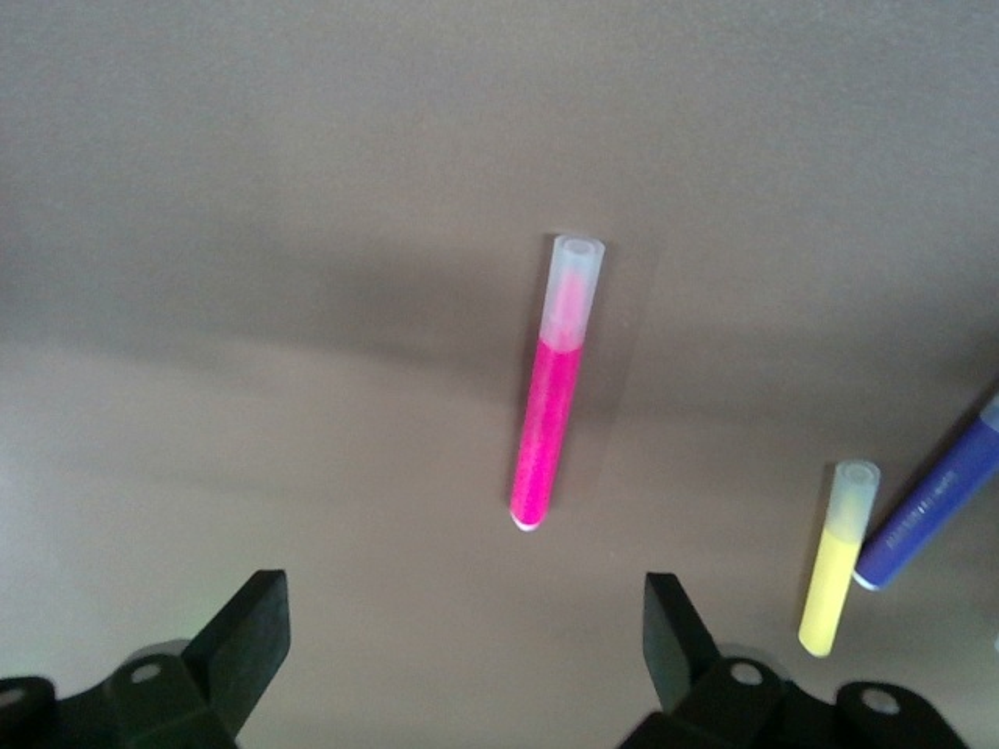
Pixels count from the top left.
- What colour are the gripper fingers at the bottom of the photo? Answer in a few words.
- Black
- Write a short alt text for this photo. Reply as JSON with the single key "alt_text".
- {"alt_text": "Pink, yellow and blue-purple markers lying on a plain grey-brown surface, with two black gripper fingers at the bottom"}
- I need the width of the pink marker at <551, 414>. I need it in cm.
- 1.6 centimeters
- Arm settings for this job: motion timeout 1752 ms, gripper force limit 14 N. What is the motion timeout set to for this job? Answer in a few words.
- 1752 ms
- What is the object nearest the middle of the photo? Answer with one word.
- Marker
